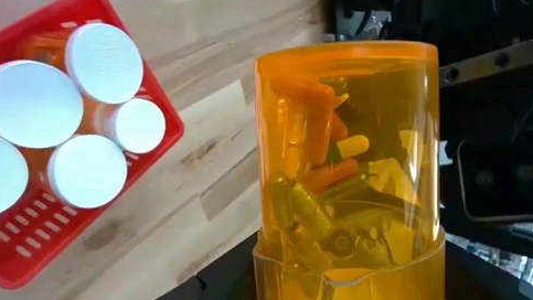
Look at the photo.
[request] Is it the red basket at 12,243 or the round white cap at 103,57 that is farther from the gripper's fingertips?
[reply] the red basket
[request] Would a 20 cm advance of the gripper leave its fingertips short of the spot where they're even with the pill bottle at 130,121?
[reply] no
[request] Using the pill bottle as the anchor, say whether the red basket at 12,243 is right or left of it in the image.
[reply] left
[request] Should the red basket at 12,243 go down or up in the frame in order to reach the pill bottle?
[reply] up
